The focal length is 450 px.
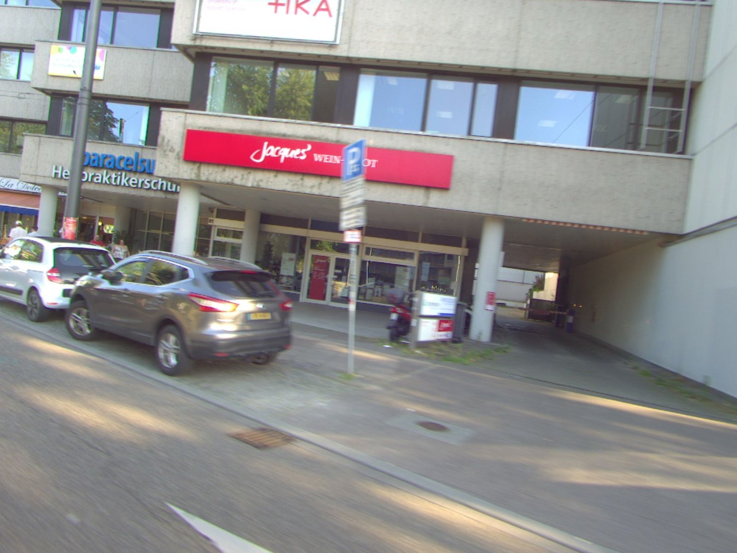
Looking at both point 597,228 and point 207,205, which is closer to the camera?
point 597,228

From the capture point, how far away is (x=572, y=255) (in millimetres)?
19695

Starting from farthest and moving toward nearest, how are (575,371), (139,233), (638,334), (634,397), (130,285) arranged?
(139,233) → (638,334) → (575,371) → (634,397) → (130,285)

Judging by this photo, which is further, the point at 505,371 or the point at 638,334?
the point at 638,334

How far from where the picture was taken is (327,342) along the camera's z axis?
9.84 m

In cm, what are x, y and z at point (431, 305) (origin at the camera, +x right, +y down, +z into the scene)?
(141, 62, 1008)

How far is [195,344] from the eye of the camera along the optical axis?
595 cm

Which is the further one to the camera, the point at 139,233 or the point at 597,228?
the point at 139,233

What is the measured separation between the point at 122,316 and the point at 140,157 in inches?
586

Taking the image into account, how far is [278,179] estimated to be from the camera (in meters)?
13.4

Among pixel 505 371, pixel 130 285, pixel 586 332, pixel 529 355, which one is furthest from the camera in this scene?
pixel 586 332

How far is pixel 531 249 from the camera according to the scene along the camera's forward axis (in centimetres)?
1952

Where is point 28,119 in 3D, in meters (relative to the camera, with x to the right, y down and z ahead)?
(-18.55, -8.23, 25.84)

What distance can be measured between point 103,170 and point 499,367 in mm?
18298

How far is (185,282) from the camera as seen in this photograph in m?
6.26

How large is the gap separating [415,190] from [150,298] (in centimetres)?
815

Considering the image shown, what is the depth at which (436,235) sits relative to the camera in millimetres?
18752

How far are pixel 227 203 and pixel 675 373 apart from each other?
1575 centimetres

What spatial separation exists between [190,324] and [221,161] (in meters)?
8.76

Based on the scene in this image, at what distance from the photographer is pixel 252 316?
20.8 feet

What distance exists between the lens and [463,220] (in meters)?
14.1

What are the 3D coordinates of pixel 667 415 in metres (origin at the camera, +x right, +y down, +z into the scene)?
(4.60, 2.06, 6.77)

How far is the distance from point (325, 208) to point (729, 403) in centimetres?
1189
